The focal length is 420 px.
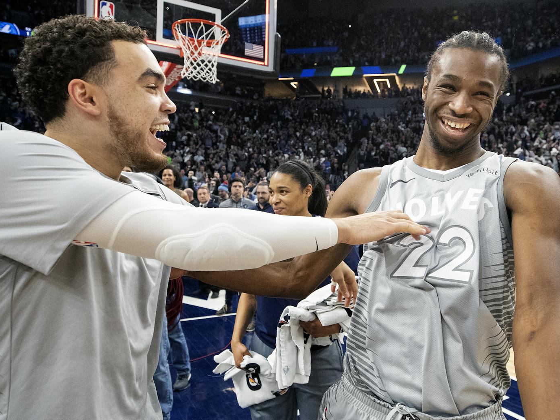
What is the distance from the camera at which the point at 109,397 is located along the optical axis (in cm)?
126

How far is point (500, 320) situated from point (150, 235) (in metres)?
1.07

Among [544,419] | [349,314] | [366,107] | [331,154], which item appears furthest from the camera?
[366,107]

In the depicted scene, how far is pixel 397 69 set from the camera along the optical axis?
77.1ft

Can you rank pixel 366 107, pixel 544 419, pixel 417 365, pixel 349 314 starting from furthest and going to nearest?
1. pixel 366 107
2. pixel 349 314
3. pixel 417 365
4. pixel 544 419

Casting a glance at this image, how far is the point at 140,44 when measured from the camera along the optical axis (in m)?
1.49

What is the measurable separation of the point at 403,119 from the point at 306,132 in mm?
4851

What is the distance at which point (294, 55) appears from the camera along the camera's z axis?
80.4ft

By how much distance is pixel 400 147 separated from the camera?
1879 cm

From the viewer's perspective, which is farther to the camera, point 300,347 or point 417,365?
point 300,347

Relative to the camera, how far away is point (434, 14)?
23574 mm

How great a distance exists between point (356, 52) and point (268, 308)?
24394 mm

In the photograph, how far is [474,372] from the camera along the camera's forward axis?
1.29 m

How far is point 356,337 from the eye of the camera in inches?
60.0

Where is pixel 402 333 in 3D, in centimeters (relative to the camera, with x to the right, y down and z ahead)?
(39, 40, 136)

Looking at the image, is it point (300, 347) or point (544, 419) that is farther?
point (300, 347)

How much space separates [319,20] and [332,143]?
31.1 ft

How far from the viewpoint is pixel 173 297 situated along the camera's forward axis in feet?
11.2

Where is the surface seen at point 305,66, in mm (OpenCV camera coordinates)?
(1488, -8249, 24312)

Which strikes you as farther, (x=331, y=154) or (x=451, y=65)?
(x=331, y=154)

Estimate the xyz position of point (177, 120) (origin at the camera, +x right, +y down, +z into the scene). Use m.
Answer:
(-4.59, -3.98, 18.91)

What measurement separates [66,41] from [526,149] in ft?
57.5

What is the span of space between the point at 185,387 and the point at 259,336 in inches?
73.4
